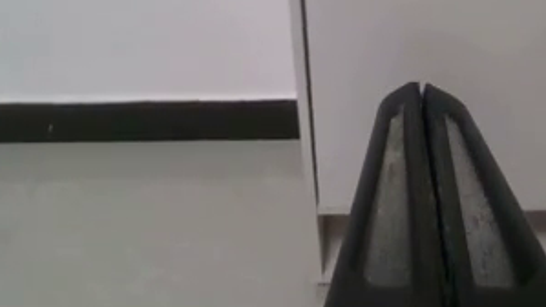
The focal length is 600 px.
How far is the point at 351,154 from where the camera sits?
0.479m

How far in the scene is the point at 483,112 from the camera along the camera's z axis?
0.444 meters

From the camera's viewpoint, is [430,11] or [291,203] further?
[291,203]

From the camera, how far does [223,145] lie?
76.0cm

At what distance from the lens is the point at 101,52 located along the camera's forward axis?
705mm

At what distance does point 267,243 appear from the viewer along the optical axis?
663mm

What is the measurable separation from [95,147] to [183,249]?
197 millimetres

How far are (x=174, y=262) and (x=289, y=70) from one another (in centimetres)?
24.5

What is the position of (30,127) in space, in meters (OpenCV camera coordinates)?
(-0.285, -0.033, 0.769)

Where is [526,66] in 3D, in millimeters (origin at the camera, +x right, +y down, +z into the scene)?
(185, -63, 413)

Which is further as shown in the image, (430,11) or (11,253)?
(11,253)

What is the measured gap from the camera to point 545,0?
1.230 ft

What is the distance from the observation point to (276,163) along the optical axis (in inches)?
28.90

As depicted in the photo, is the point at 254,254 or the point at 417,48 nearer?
the point at 417,48

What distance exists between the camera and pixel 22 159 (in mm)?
777

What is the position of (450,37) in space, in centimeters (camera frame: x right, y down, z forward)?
(12.3, -8.1, 40.1)

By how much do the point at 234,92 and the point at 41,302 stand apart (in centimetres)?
29.8

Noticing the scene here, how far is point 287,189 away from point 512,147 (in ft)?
0.992

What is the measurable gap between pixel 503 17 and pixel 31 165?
0.593m

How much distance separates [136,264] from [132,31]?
250 millimetres

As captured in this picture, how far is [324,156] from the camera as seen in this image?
484 mm
